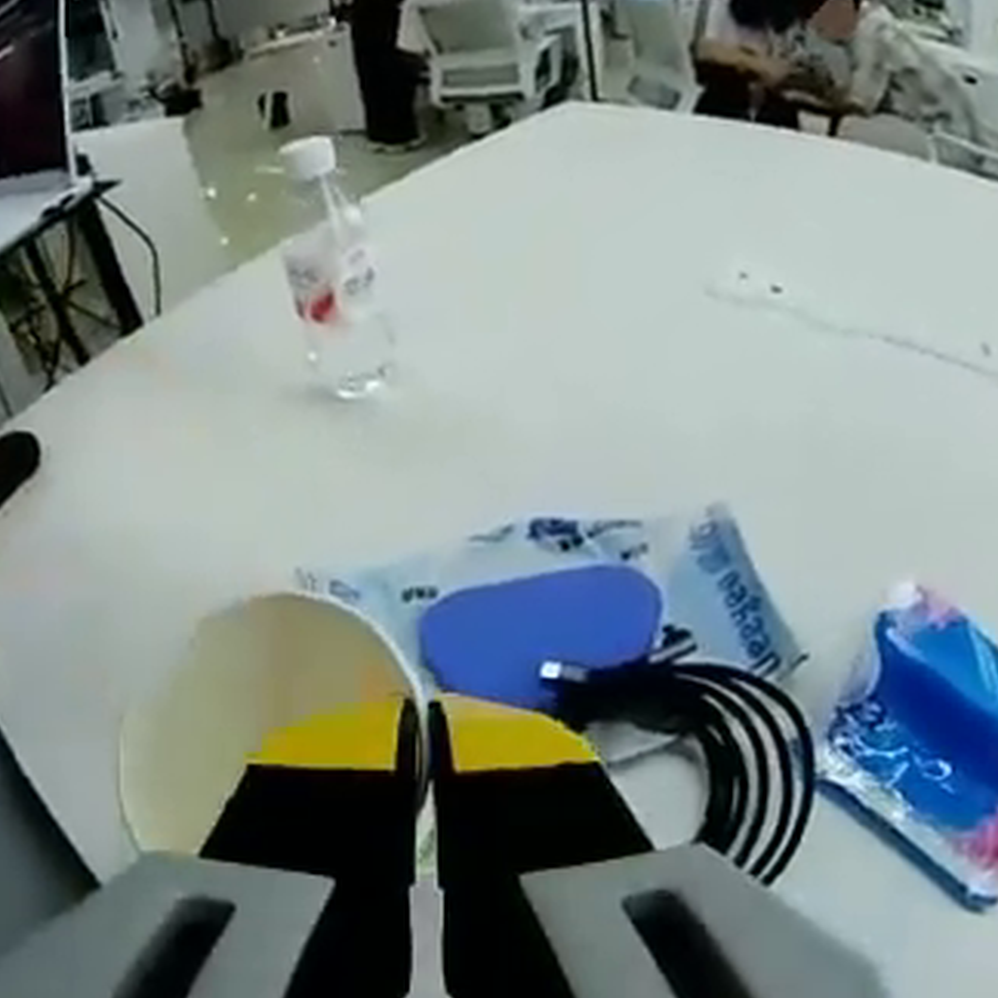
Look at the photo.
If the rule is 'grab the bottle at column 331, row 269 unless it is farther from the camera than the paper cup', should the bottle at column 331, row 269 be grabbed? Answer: no
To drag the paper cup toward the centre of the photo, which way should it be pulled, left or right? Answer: right
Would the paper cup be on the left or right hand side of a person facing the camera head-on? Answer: right
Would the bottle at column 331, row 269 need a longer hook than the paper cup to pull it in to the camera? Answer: yes
